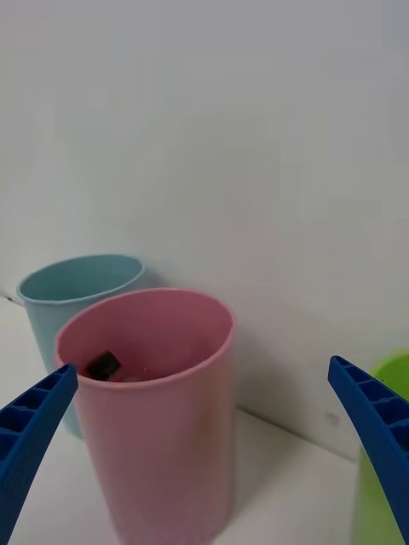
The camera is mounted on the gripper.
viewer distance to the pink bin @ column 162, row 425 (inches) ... 10
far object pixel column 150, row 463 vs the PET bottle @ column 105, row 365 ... PET bottle @ column 105, row 365
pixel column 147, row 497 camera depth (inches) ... 11
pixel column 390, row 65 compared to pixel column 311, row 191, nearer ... pixel column 390, row 65
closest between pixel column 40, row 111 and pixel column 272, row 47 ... pixel column 272, row 47
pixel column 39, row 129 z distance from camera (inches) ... 22
